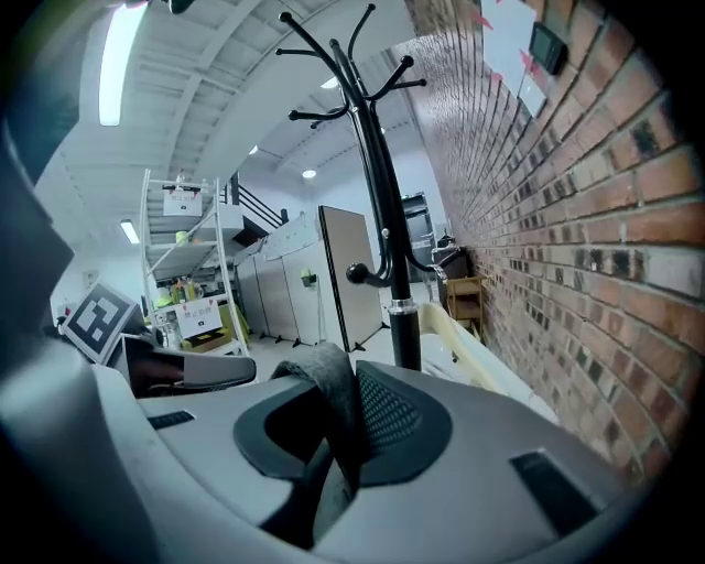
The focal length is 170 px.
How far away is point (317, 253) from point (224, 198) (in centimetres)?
327.9

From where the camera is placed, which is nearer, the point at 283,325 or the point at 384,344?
the point at 384,344

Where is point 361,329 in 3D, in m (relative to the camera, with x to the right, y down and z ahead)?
(0.125, 0.614, 2.031)

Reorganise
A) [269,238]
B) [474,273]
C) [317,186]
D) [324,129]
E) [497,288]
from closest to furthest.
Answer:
[497,288] → [474,273] → [269,238] → [324,129] → [317,186]

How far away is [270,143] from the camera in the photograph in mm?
3726

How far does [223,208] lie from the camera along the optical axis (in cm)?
289.2

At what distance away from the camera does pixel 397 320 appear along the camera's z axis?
0.259 metres

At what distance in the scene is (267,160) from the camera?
4322 mm

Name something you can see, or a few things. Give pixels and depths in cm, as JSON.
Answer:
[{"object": "grey webbing strap", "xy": [328, 410], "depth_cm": 8.3}]

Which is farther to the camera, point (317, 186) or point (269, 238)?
point (317, 186)

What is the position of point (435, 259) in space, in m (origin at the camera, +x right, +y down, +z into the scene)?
(1.061, -0.273, 1.971)

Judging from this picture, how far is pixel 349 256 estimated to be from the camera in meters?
1.985

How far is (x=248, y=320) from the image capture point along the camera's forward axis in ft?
11.010

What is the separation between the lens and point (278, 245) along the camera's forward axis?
2.207 metres

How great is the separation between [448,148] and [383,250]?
2.020m

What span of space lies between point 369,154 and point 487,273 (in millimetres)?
1440

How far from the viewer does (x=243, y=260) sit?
294.3cm

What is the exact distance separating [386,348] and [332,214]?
167.9 centimetres
